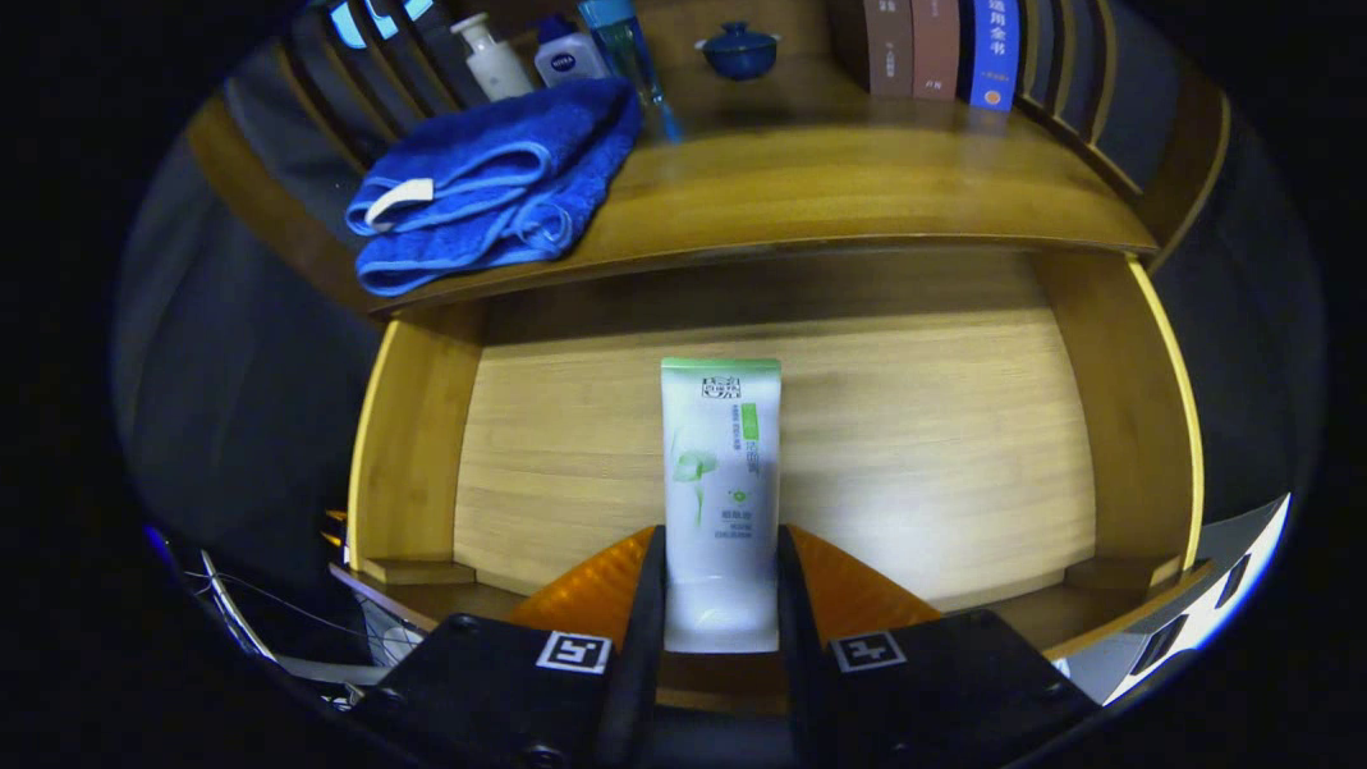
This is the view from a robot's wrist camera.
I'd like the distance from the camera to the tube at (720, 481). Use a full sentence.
The tube at (720, 481) has a depth from the camera of 12.3 centimeters.
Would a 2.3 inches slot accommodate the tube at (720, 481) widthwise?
Yes
